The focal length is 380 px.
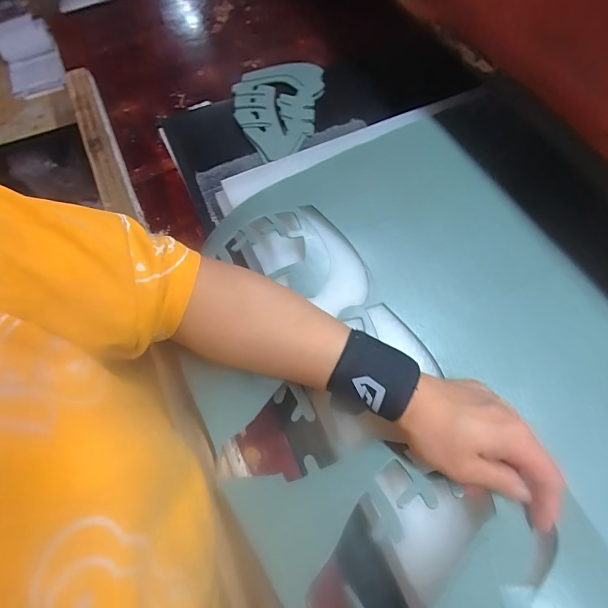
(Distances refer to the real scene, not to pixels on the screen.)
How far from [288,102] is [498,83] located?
10.35 inches

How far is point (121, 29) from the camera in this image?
62.6 centimetres

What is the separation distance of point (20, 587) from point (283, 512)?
156 millimetres

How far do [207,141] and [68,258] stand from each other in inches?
14.72

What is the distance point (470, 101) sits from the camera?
460 millimetres

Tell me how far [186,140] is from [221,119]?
0.187ft

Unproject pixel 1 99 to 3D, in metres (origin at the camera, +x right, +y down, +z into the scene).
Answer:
(-0.737, -0.497, 0.928)

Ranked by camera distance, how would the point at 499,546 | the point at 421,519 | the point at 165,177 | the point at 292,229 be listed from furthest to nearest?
the point at 165,177 > the point at 292,229 > the point at 421,519 > the point at 499,546

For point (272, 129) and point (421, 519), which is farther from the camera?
point (272, 129)

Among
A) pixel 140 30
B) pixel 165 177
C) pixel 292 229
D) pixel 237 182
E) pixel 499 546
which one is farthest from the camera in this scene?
pixel 140 30

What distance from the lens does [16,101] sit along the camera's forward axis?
3.004ft

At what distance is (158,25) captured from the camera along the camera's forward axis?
2.122 ft

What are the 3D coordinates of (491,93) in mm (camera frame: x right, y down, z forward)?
(219, -246, 446)

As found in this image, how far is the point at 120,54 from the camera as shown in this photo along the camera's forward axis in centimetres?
65.0

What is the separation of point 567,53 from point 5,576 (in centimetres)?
56.7

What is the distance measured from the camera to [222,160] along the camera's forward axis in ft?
1.636

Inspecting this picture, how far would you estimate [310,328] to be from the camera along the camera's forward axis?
26.3 centimetres

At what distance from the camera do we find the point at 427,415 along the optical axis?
0.248 meters

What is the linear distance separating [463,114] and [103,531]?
0.524 m

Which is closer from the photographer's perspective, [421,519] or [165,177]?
[421,519]

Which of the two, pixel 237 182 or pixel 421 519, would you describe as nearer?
pixel 421 519

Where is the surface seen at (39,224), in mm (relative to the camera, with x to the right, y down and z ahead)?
(-143, -43, 206)

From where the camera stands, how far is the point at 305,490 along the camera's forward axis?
26.9cm
